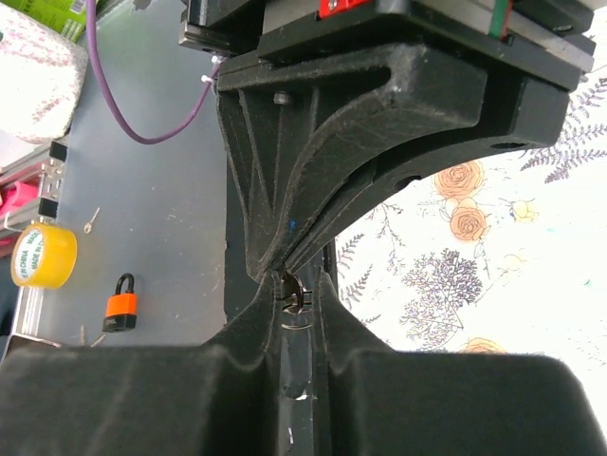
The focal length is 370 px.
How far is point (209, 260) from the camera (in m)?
0.421
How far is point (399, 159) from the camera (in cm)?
10.1
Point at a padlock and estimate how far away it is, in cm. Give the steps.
Location: (120, 313)
Endpoints: (119, 330), (121, 275)
Span in pixels = √((121 − 119)² + (330 − 275)²) = 55 px
True span ≈ 7.1 cm
Depth = focal length × true span ÷ span in pixels = 370 × 7.1 ÷ 55 = 47.8 cm
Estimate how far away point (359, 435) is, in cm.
3.3
